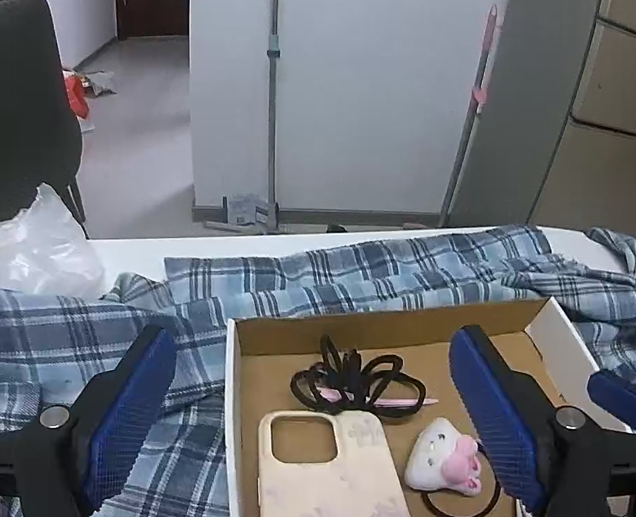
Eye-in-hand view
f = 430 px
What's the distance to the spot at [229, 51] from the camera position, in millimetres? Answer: Roughly 1125 mm
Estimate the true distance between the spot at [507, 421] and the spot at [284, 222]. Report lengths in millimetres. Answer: Roughly 1477 mm
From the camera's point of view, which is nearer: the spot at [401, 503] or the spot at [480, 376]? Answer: The spot at [480, 376]
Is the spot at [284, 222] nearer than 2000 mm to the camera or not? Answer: Yes
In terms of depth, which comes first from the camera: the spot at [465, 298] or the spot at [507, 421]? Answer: The spot at [507, 421]
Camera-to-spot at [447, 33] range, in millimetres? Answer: Roughly 1123 mm
